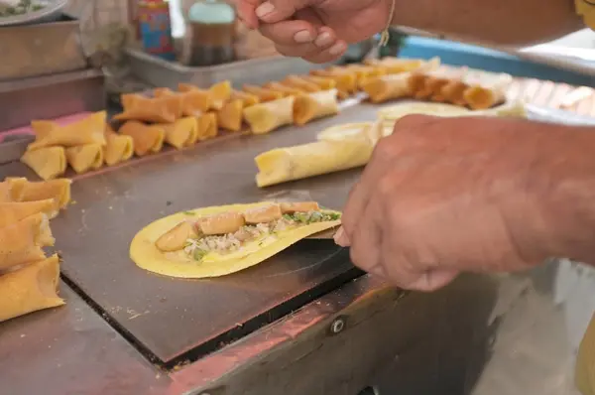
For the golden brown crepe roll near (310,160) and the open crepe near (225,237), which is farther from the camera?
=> The golden brown crepe roll
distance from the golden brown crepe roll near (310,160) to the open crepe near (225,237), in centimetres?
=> 13.0 centimetres
